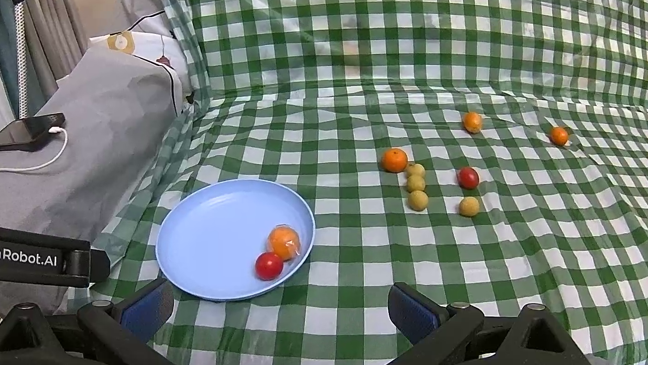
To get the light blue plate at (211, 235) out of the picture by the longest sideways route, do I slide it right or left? right
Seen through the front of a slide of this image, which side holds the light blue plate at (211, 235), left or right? left
